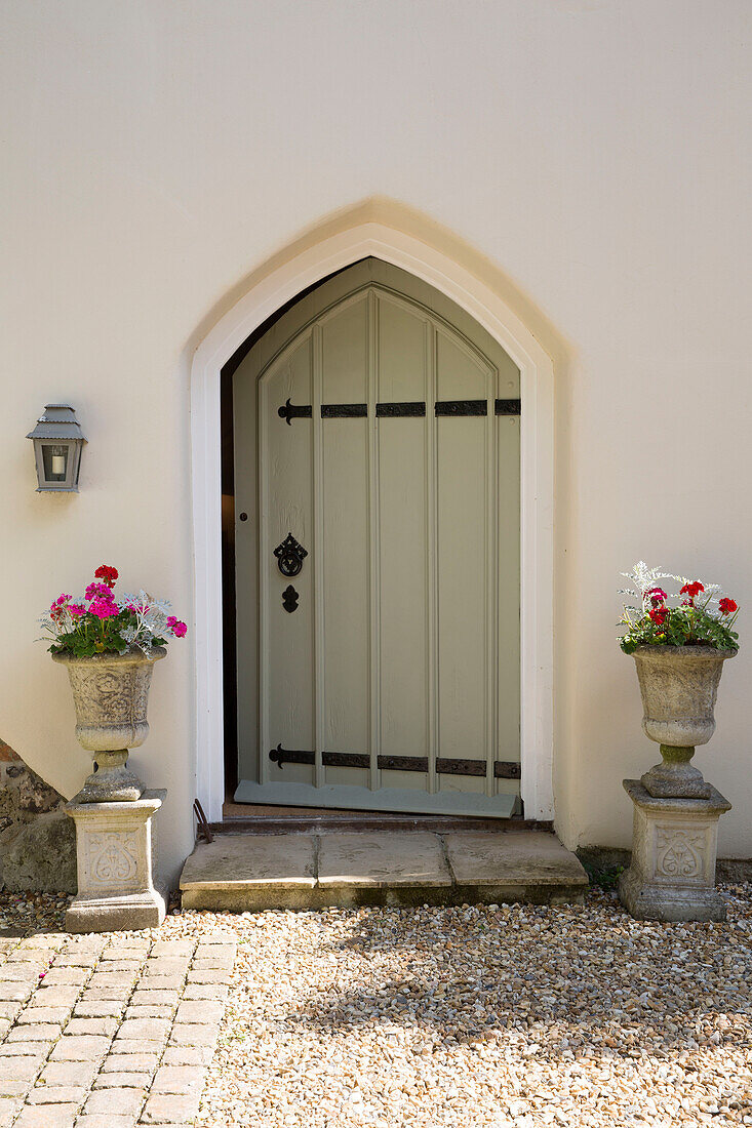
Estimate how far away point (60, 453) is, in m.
3.400
